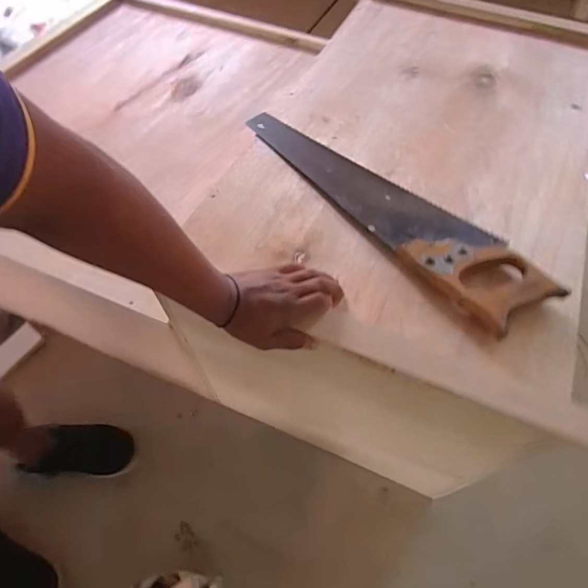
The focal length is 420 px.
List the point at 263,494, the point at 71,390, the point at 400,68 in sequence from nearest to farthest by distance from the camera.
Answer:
the point at 400,68
the point at 263,494
the point at 71,390

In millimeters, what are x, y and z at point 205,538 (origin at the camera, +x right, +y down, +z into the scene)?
(-174, 486, 841)

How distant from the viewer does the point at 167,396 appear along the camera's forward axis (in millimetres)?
1004

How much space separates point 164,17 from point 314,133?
0.830 m

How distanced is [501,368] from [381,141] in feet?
1.360

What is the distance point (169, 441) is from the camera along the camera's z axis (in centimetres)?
96.7

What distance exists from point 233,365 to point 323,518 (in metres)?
0.400

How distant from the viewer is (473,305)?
484mm

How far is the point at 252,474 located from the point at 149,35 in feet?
3.804

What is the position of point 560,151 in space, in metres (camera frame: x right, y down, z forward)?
(0.443, -0.236, 0.667)

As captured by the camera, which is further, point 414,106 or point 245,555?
point 245,555

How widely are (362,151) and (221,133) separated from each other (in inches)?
16.10

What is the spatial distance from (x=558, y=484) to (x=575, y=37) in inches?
39.89

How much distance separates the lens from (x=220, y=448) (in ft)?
3.114

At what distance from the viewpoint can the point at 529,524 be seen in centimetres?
94.0

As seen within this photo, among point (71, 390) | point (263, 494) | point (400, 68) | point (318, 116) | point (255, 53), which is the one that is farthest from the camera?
point (255, 53)

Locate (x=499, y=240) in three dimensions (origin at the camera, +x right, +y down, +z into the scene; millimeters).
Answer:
(279, -73, 549)

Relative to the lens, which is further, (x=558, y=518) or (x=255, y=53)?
(x=255, y=53)

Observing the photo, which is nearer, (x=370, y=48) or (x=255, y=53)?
(x=370, y=48)

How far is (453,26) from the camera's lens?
0.895 m

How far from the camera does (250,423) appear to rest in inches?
38.29

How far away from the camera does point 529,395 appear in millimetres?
438

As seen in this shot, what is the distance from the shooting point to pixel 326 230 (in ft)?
1.894
